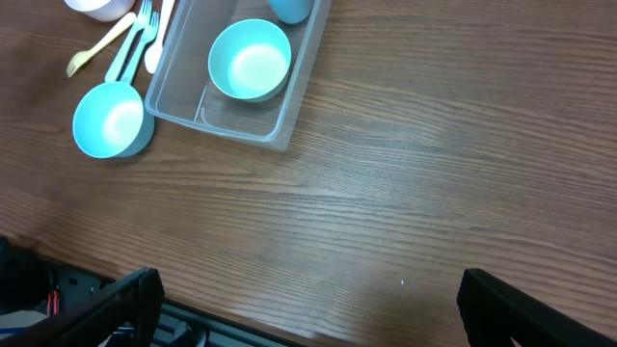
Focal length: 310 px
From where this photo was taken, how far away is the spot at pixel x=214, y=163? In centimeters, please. 47.3cm
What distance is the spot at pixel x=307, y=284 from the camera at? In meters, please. 0.416m
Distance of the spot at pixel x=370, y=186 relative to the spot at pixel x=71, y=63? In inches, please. 22.1in
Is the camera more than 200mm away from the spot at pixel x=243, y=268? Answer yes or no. yes
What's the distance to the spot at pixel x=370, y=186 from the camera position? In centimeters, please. 42.5cm
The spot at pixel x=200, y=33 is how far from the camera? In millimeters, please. 447mm
